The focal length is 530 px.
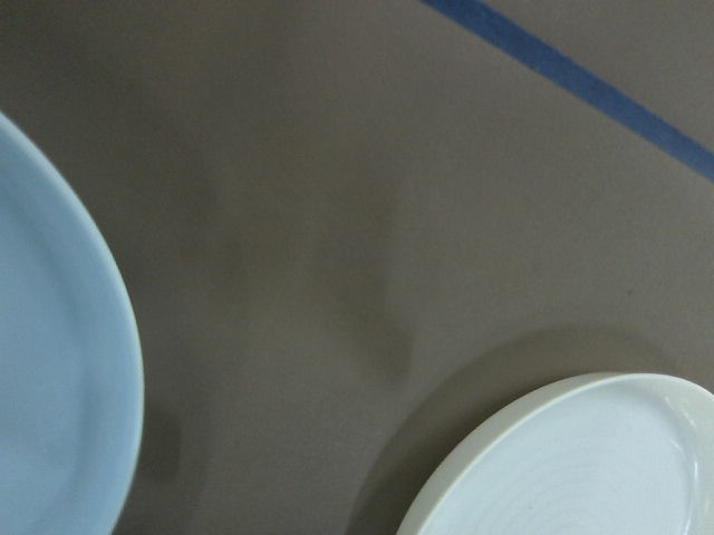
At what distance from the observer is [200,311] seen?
0.168m

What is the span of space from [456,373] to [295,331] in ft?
0.227

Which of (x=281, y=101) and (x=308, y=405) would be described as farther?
(x=308, y=405)

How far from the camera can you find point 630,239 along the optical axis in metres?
0.224

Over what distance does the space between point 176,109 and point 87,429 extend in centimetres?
9.8

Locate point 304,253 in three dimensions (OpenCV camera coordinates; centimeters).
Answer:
(-1.8, -0.8, 17.6)

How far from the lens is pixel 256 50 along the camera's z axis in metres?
0.157

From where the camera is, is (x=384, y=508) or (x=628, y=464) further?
(x=628, y=464)

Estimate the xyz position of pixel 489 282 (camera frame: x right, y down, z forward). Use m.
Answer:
(0.051, 0.002, 0.204)

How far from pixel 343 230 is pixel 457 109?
5.9 centimetres

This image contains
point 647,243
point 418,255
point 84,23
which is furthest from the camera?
point 647,243

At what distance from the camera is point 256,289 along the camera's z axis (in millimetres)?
173

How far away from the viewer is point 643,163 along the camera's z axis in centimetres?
21.8

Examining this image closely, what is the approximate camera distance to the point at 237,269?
0.169 metres

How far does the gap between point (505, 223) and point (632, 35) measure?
89 millimetres

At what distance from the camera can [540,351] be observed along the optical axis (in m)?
0.220

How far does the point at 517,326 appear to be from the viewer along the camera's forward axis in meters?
0.213

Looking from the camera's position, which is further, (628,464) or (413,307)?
(628,464)

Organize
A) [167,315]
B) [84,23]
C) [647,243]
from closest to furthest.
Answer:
[84,23] → [167,315] → [647,243]

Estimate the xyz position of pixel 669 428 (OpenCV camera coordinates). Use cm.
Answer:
(14.8, 7.2, 24.8)

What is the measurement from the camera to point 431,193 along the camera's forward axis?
0.615 feet

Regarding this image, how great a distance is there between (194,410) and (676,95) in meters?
0.226

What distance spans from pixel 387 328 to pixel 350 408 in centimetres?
3.3
